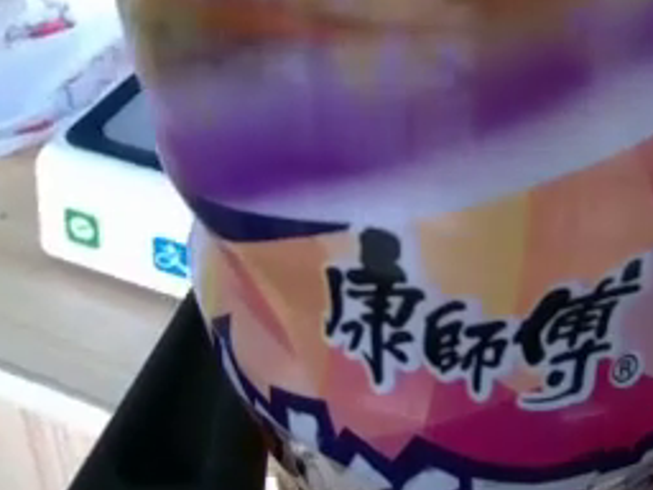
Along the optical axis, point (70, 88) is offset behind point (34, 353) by 129 mm.
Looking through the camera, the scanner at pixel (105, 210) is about 356 mm away.
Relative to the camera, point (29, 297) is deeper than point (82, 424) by 57 mm.
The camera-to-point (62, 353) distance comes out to 358 mm.
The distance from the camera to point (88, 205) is 360 mm.
